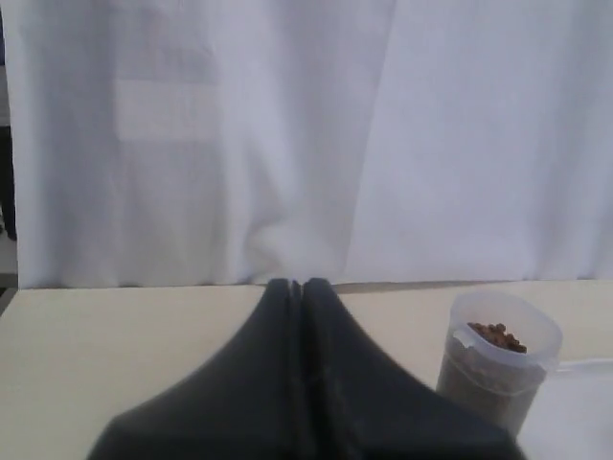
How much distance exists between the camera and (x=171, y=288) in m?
0.707

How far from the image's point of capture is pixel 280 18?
56.0 cm

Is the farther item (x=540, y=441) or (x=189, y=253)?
(x=189, y=253)

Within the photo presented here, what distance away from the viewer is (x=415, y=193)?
2.234 feet

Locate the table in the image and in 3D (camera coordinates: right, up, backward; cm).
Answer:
(97, 335), at (-26.4, -16.2, -60.6)

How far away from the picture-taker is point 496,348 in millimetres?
375

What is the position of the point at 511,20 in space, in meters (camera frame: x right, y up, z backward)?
(0.266, 0.241, -0.612)

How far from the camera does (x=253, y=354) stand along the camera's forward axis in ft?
0.256

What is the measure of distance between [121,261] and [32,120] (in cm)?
21.6

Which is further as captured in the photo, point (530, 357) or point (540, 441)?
point (540, 441)

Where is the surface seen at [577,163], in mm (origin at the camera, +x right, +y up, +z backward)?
(415, 69, -726)

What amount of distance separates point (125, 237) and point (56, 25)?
0.273 m

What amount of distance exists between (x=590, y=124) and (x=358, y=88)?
36.6 centimetres

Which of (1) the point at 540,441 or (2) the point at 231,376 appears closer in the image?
(2) the point at 231,376

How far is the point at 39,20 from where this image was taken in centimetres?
52.8

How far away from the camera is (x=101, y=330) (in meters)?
0.618

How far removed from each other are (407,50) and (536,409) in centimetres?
45.5

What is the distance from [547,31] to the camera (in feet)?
2.059

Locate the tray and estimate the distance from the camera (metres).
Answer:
(586, 364), 0.629 metres

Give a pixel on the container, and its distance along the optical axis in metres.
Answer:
(498, 368), 0.375 metres
